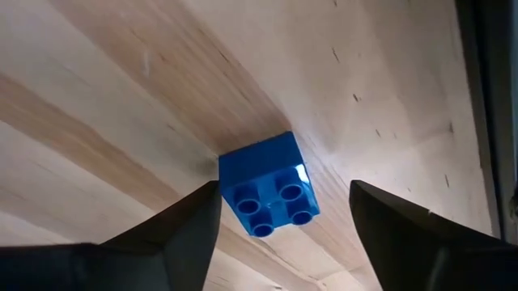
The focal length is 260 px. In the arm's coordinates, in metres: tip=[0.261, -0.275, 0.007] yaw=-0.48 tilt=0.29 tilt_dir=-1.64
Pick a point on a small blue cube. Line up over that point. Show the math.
Small blue cube: pixel (269, 185)
Going straight down, the gripper lands at: (289, 190)
Offset right in the image ≈ -0.010 m
Offset up in the image ≈ 0.013 m
Image right, in the arm's axes = (cos(yaw), sin(yaw)) = (cos(-0.48), sin(-0.48)) = (0.887, -0.462)
Image up, in the arm's axes = (-sin(yaw), cos(yaw)) = (0.462, 0.887)
Move = offset right × image right + offset up × image up = -0.010 × (0.887, -0.462) + 0.013 × (0.462, 0.887) = (-0.003, 0.016) m
Target = tip + move = (0.261, -0.275) + (-0.003, 0.016) = (0.258, -0.259) m
Length of the move = √((-0.003)² + 0.016²) = 0.016 m
Lined up to begin with (within 0.02 m)? 0.016 < 0.02, so yes
